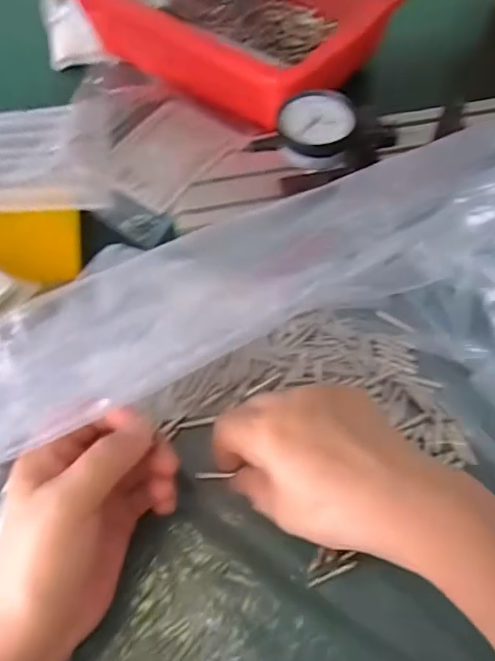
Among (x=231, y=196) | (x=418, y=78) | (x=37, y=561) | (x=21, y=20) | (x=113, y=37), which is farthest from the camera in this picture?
(x=21, y=20)

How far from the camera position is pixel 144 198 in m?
0.413

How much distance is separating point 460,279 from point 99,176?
30.1 centimetres

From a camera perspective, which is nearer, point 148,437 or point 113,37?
point 148,437

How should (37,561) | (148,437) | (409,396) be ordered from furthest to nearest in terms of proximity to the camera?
(409,396)
(148,437)
(37,561)

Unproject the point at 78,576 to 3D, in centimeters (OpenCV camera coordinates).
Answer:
(-8.1, 11.7, 24.2)

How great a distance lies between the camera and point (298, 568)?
0.299m

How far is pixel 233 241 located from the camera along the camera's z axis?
1.091 feet

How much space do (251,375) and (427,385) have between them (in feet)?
0.398

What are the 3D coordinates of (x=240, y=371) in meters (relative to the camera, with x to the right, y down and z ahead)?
(-0.005, 0.029, 0.357)

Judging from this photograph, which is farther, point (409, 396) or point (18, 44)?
point (18, 44)

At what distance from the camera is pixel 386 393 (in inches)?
13.52

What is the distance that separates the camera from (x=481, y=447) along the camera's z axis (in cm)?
32.3

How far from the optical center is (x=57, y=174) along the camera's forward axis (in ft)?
1.395

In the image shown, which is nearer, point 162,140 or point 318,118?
point 318,118

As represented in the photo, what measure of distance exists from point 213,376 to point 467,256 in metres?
0.181

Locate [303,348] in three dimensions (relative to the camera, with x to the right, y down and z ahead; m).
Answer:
(0.040, 0.013, 0.365)

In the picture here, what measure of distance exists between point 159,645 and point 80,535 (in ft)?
0.304

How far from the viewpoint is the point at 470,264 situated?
0.280 metres

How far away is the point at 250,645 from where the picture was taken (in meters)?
0.279

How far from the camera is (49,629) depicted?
0.235 metres

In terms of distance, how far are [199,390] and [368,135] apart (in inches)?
8.30

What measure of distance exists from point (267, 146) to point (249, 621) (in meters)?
0.302
